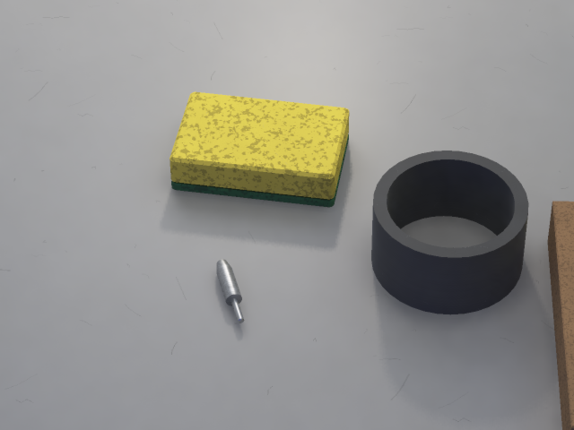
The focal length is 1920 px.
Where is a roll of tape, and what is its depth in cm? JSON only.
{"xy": [449, 196], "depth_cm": 118.3}
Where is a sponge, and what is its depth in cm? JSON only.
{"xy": [260, 149], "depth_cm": 120.1}
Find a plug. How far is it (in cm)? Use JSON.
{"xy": [230, 288], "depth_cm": 113.9}
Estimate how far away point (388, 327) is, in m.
1.13
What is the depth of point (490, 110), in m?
1.27
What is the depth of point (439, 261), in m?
1.10
